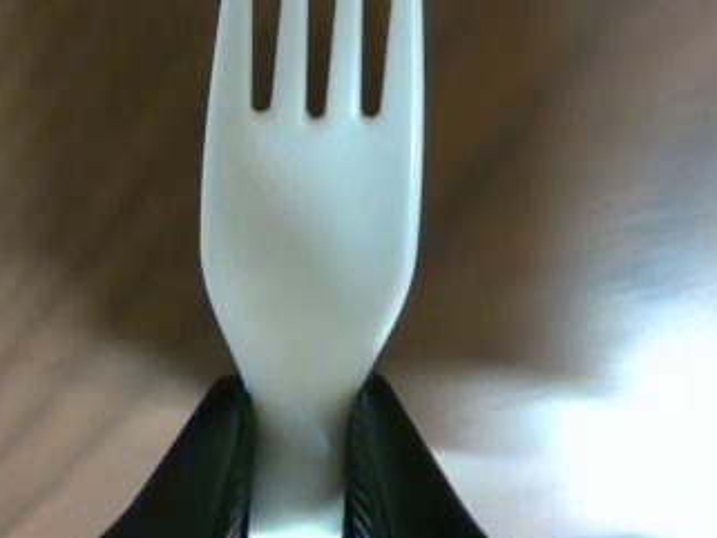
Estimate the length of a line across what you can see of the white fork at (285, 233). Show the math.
Actual span ≈ 2.6 cm
Edges: (202, 230), (416, 238)
Span in the image = √((416 - 202)² + (238 - 230)²) = 214 px
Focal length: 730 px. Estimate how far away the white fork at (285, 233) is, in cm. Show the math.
Depth = focal length × actual span / span in the image = 730 × 2.6 / 214 = 8.9 cm
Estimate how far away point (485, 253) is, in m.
0.089
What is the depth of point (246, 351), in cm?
9.2
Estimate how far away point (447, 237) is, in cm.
8.9
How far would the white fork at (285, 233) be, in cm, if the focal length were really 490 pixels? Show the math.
Depth = focal length × actual span / span in the image = 490 × 2.6 / 214 = 6.0 cm
